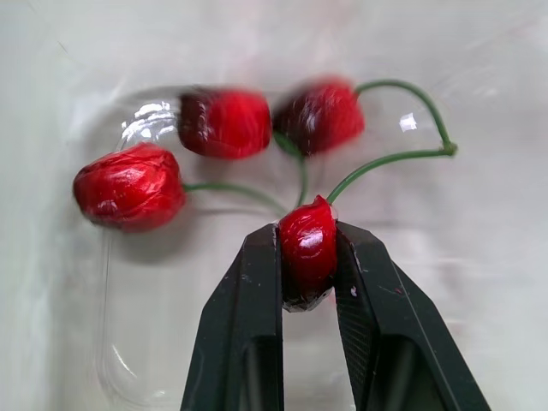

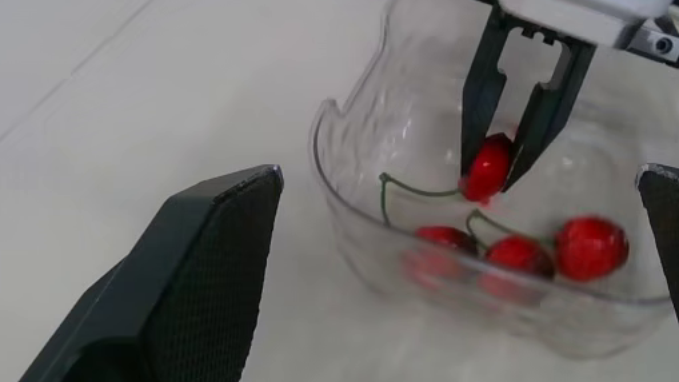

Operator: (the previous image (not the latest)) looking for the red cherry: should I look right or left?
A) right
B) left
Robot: B
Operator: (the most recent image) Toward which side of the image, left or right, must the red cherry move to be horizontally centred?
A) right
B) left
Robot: B
